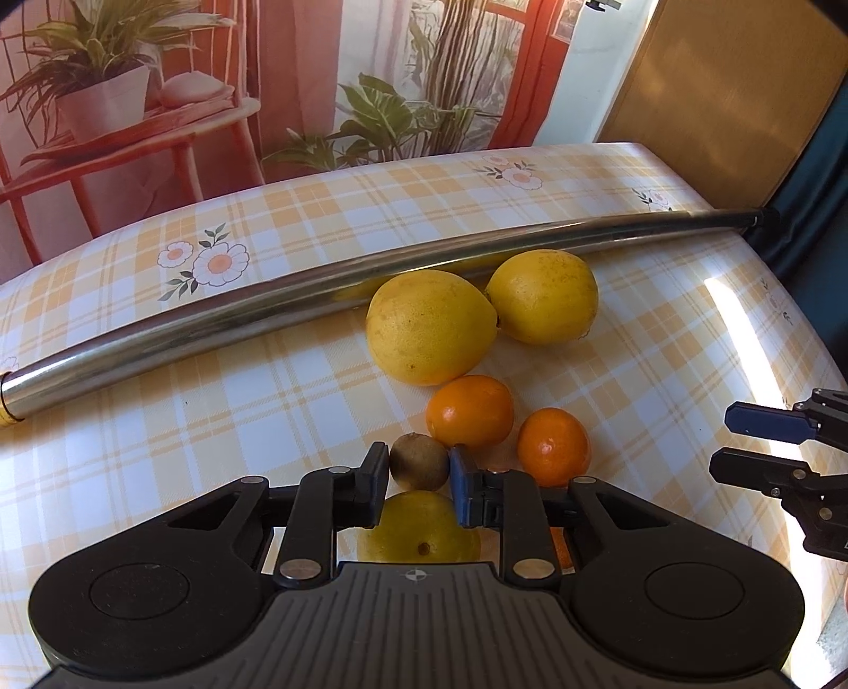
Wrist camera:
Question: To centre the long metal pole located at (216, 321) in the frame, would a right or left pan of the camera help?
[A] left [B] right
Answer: A

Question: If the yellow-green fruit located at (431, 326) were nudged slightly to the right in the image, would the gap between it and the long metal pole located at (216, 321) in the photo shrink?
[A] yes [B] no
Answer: B

